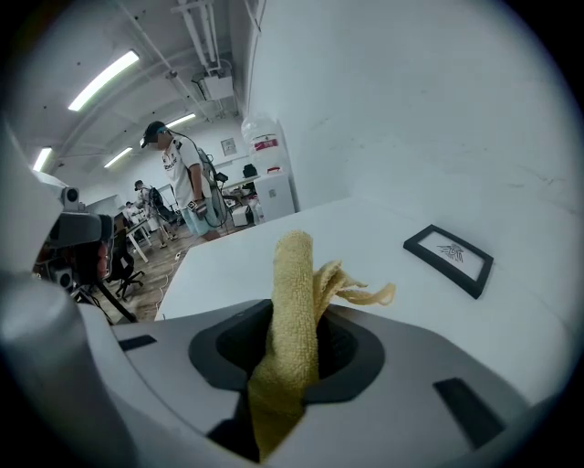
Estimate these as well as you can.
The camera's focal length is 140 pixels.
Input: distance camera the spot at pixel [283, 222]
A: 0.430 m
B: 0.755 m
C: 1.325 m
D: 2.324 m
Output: A
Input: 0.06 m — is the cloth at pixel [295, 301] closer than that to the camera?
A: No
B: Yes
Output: A
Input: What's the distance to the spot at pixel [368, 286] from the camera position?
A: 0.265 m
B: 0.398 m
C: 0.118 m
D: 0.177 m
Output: D
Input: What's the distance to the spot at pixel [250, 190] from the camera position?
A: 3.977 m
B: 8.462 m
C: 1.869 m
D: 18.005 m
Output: A
